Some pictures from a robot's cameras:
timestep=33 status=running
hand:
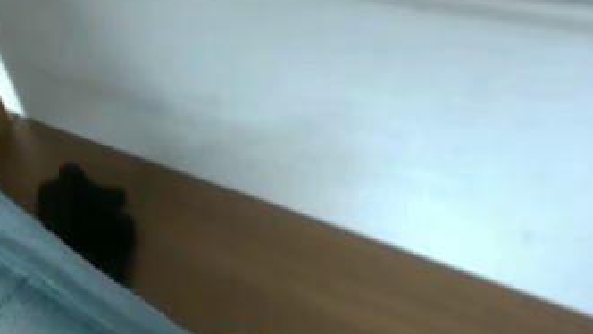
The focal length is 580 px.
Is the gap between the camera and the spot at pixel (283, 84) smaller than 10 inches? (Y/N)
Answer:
N
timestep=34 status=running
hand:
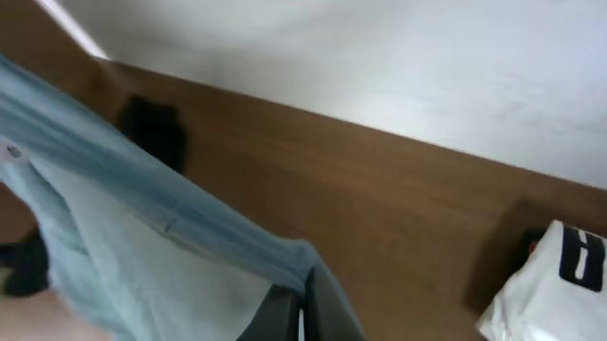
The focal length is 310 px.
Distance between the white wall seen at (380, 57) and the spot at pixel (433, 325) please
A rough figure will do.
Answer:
roughly 16 inches
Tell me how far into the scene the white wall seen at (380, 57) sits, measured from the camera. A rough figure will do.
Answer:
It's roughly 19 inches from the lens.
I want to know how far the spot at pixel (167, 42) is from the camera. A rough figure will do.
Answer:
I'd estimate 28 inches.
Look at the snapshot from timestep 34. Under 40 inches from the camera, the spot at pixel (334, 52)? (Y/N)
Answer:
Y
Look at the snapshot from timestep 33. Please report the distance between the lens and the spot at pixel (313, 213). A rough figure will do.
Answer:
Around 36 inches.
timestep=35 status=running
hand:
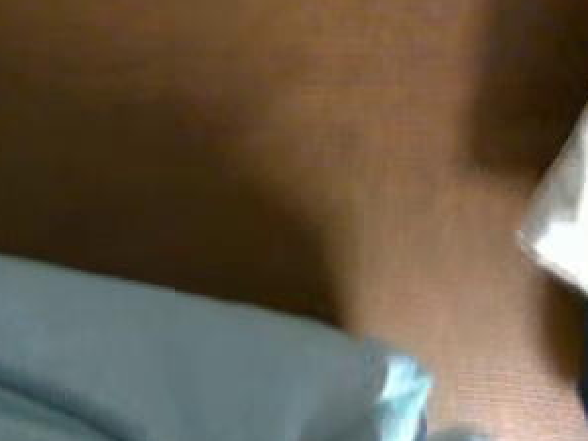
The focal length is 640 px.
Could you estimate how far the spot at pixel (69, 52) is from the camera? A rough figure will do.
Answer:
I'd estimate 11 inches.
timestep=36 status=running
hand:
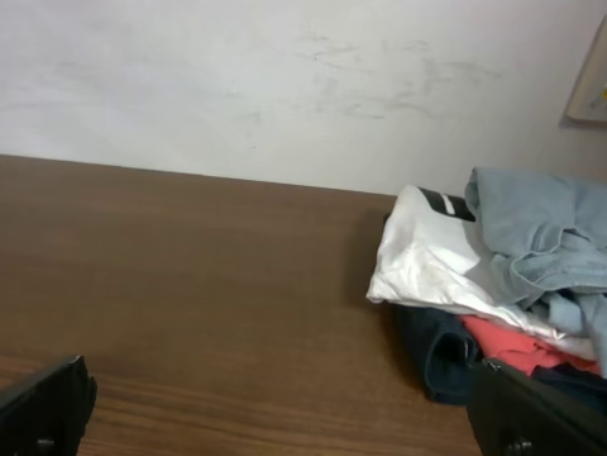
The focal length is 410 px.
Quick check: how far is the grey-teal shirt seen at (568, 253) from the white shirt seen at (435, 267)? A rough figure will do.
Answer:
Somewhere around 4 inches.
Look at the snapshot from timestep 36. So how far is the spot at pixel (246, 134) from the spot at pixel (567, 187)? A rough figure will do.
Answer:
Just about 16 inches.
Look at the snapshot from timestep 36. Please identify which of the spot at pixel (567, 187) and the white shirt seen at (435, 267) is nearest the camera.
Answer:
The nearer one is the white shirt seen at (435, 267).
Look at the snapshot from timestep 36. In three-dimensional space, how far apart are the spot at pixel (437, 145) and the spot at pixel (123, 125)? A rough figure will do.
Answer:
Around 18 inches, point to point.
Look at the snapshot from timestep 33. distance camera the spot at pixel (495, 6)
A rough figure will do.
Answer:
It's about 23 inches away.
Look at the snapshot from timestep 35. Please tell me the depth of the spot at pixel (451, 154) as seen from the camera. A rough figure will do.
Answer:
About 12 inches.
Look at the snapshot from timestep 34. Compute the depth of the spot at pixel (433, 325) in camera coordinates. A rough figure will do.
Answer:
18 inches.
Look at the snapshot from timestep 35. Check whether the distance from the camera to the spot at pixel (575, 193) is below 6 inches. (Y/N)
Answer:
N
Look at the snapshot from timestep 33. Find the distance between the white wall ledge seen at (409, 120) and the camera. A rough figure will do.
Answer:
The white wall ledge seen at (409, 120) sits about 28 inches away.
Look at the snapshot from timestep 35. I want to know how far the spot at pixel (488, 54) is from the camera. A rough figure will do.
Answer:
I'd estimate 12 inches.
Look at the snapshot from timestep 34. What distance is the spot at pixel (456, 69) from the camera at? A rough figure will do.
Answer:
17 inches, roughly.
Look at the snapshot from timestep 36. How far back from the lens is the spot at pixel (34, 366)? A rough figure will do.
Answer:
Its depth is about 11 inches.
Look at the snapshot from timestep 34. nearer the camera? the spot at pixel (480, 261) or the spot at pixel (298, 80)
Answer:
Closer: the spot at pixel (480, 261)
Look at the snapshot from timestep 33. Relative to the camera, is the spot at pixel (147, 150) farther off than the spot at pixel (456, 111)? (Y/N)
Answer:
Y
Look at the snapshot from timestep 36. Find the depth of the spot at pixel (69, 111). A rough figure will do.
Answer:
23 inches, roughly.
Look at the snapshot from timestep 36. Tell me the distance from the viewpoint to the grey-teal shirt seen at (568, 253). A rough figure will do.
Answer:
About 12 inches.
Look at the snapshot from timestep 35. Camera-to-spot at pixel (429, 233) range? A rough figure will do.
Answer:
Its depth is about 12 inches.
